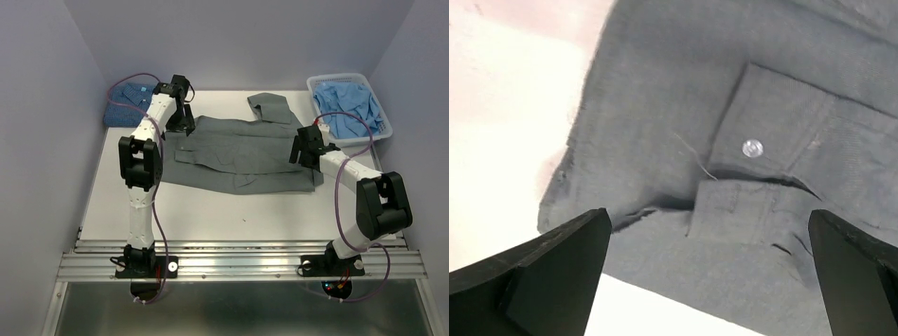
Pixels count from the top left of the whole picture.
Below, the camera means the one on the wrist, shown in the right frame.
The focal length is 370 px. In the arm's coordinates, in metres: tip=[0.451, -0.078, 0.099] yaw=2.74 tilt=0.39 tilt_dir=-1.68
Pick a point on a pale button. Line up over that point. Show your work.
Pale button: at (752, 148)
Going straight down, the gripper lands at: (728, 136)
Offset right in the picture ≈ 0.014 m
Offset up in the picture ≈ -0.007 m
Picture right, in the arm's axes = (cos(yaw), sin(yaw)) = (cos(2.74), sin(2.74)) = (-0.920, 0.391)
Picture up, in the arm's axes = (-sin(yaw), cos(yaw)) = (-0.391, -0.920)
Move = offset right × picture right + offset up × picture up = 0.014 × (-0.920, 0.391) + (-0.007) × (-0.391, -0.920) = (-0.010, 0.012) m
New position = tip + move = (0.451, -0.078) + (-0.010, 0.012) = (0.441, -0.066) m
Distance to move = √((-0.010)² + 0.012²) = 0.016 m
Lined up already (within 0.02 m)? 0.016 < 0.02, so yes
